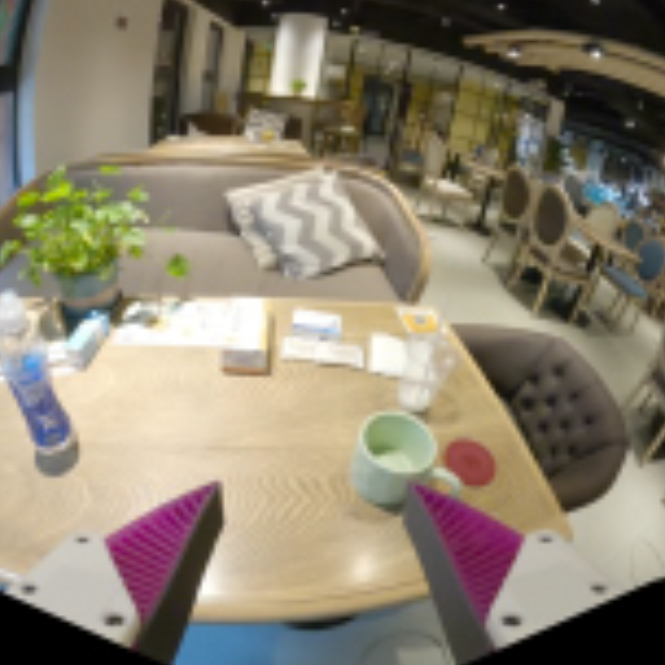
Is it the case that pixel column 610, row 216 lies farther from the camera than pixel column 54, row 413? yep
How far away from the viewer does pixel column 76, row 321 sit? 63.2 cm
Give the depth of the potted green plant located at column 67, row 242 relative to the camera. 53.5 cm
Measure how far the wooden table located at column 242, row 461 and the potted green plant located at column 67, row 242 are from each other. 47.8 cm
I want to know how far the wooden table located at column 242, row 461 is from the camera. 48.4 cm
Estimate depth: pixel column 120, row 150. 251.6 cm
